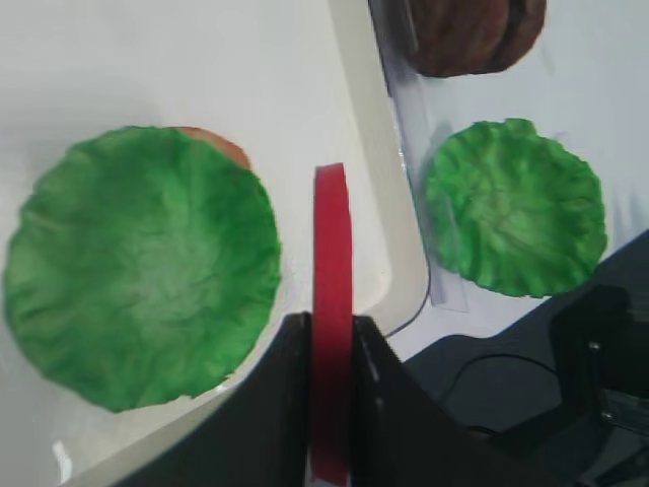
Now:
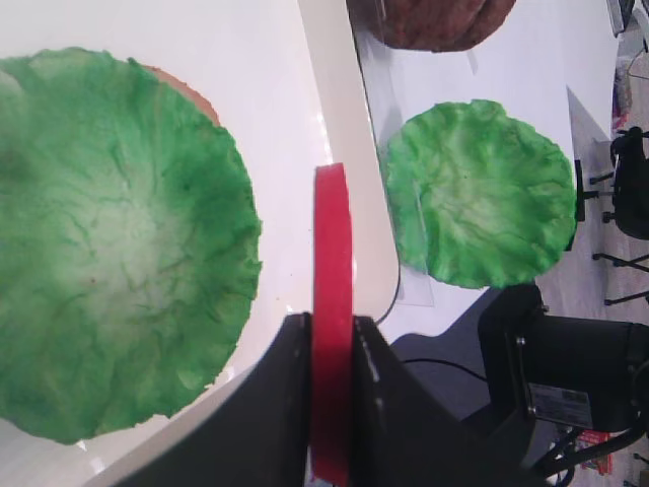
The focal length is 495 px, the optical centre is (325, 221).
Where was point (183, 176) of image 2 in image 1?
[211, 210]
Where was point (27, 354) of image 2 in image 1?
[91, 346]
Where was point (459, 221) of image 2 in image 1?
[499, 232]
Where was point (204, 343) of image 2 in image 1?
[228, 341]
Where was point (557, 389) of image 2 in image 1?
[634, 397]
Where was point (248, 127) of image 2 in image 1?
[282, 157]
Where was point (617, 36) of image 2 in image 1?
out of view
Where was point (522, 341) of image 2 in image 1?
[596, 346]
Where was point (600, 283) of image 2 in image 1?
out of view
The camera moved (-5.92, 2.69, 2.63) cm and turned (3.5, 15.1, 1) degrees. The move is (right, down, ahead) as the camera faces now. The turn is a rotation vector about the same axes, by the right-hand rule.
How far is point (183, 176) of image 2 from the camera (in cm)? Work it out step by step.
Match in image 1: (211, 210)
Lens distortion: small
Without the rotation = (211, 210) rotated by (-3.5, -15.1, -1) degrees = (61, 244)
Disparity in x = 61 − 183 = -122 px
Pixels from centre = 61 − 325 = -264 px
Depth = (focal length × move right − pixels from centre × move ahead) / disparity = (495 × (-5.92) − (-264) × 2.63) / (-122) = (-2930.4 − (-694.32)) / (-122) = -2236.08 / (-122) = 18.3 cm
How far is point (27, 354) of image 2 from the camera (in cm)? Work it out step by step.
Match in image 1: (91, 346)
Lens distortion: small
Without the rotation = (91, 346) rotated by (-3.5, -15.1, -1) degrees = (-101, 412)
Disparity in x = -101 − 27 = -128 px
Pixels from centre = -101 − 325 = -426 px
Depth = (focal length × move right − pixels from centre × move ahead) / disparity = (495 × (-5.92) − (-426) × 2.63) / (-128) = (-2930.4 − (-1120.38)) / (-128) = -1810.02 / (-128) = 14.1 cm
